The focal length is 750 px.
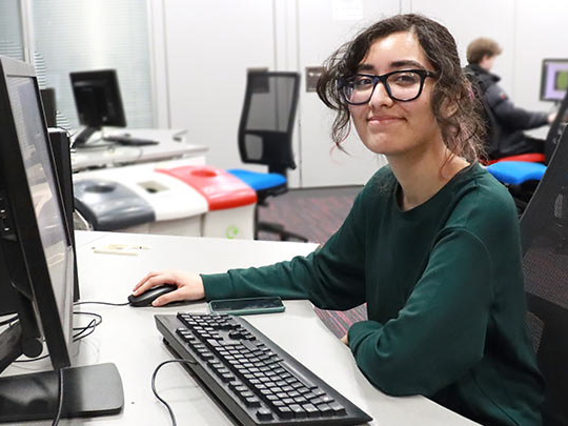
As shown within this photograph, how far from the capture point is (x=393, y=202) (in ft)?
4.61

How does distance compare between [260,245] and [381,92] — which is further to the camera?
[260,245]

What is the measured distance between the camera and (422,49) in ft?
4.28

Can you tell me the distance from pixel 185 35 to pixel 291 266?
4.83m

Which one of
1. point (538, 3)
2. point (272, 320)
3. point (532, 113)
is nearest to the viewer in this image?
point (272, 320)

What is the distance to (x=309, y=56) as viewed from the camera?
20.6 feet

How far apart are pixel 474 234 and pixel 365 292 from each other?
49cm

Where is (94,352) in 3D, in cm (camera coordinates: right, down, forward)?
(-33, 25, 132)

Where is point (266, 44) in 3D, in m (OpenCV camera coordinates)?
(-0.14, -1.41, 6.24)

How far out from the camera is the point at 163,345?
135cm

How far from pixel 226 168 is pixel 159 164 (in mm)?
2748

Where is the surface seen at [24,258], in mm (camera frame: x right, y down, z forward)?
(-297, 52, 857)

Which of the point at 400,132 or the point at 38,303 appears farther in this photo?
the point at 400,132

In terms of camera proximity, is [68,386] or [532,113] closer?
[68,386]

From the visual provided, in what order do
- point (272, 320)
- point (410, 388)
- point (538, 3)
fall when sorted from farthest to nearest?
point (538, 3)
point (272, 320)
point (410, 388)

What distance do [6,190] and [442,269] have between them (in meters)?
0.65

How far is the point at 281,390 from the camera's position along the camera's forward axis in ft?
3.47

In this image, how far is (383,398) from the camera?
1.12 metres

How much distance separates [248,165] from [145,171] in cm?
293

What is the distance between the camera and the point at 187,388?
3.80 ft

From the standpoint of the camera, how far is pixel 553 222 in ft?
4.64

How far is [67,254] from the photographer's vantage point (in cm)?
128

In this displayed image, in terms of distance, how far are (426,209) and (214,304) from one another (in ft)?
1.66
